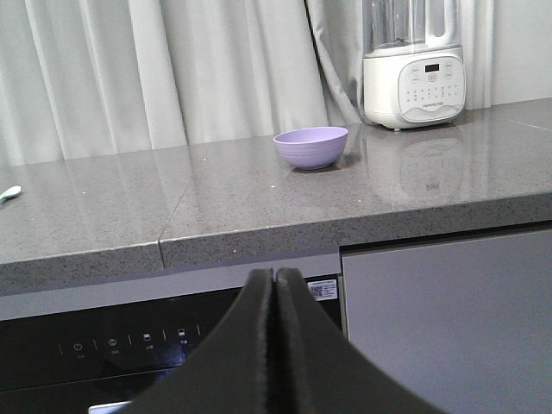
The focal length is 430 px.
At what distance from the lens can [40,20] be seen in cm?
104.1

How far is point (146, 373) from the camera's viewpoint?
0.62 meters

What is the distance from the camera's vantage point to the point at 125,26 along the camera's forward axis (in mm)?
1075

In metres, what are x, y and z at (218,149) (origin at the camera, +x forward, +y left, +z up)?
(1.052, 0.140, 0.104)

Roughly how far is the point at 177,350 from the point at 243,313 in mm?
572

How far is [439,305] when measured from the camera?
60.5 cm

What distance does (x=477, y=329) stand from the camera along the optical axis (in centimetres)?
62.1

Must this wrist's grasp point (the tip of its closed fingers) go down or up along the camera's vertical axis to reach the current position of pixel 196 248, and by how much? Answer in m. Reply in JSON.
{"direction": "down", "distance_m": 0.042}

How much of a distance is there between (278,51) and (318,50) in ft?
0.34

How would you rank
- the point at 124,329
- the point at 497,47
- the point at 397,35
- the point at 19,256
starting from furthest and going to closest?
1. the point at 497,47
2. the point at 397,35
3. the point at 124,329
4. the point at 19,256

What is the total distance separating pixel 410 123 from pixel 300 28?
1.216 ft

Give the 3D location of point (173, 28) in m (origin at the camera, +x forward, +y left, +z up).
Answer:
(1.088, 0.256, 0.412)

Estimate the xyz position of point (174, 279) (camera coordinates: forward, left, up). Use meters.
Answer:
(0.571, 0.134, -0.115)

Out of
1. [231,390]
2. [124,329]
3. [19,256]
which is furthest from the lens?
[124,329]

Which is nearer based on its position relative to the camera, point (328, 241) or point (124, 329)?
point (328, 241)

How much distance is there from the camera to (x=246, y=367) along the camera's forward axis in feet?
0.23

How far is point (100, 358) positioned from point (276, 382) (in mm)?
593

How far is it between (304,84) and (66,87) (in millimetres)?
605

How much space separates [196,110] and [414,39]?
1.849 feet

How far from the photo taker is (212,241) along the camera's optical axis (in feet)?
1.78

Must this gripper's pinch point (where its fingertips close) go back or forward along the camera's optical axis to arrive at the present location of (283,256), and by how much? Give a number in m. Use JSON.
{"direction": "forward", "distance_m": 0.448}

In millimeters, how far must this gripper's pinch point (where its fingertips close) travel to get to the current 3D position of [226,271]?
463

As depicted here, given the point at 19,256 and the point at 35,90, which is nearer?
the point at 19,256

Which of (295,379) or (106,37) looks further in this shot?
(106,37)

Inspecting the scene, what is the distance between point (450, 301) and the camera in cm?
60.3

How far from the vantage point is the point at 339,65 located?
113.5 cm

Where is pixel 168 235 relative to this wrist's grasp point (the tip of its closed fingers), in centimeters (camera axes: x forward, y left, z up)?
(43.3, 13.8, -2.6)
